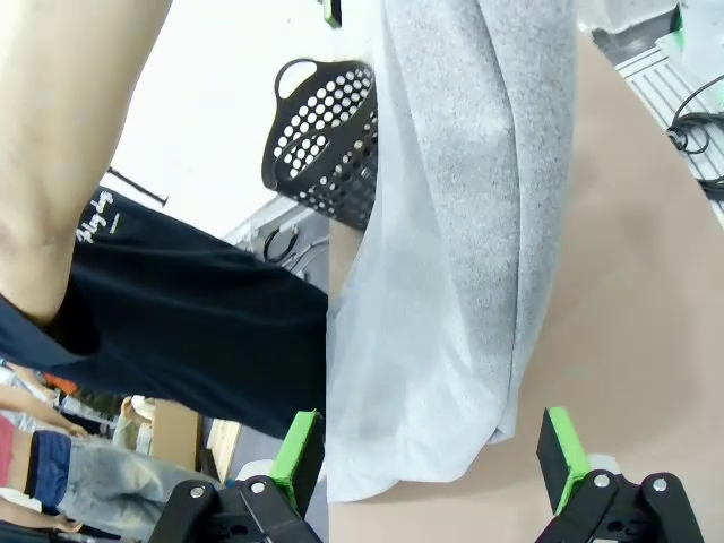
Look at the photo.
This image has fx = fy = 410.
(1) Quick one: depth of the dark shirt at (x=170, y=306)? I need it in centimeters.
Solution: 49.1 centimeters.
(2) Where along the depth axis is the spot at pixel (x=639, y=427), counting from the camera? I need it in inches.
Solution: 12.6 inches.
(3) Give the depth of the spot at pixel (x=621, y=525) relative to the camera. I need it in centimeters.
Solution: 6.8 centimeters.
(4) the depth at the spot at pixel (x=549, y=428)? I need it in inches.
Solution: 4.3 inches.
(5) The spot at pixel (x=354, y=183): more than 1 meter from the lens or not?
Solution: No.
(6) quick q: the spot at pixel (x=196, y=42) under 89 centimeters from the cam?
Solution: No.
